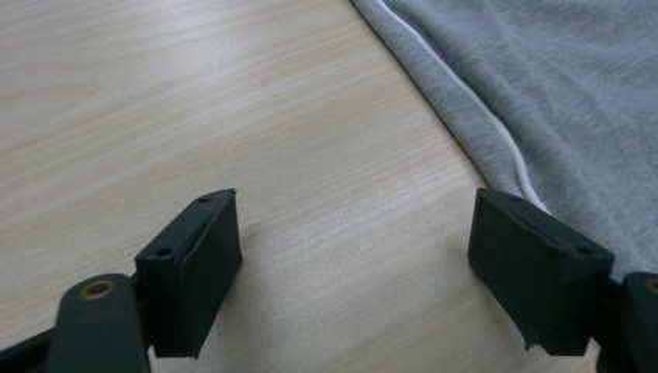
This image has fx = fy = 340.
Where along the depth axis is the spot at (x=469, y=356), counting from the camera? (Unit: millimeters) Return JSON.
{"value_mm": 95}
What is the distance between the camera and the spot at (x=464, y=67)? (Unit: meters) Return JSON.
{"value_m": 0.150}
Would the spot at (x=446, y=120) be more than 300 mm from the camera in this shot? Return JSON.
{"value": false}
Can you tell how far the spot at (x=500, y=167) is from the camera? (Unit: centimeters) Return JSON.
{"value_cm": 12.6}
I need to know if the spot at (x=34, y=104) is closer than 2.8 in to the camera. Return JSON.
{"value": false}
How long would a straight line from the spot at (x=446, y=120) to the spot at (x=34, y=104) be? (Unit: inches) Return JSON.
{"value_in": 6.6}
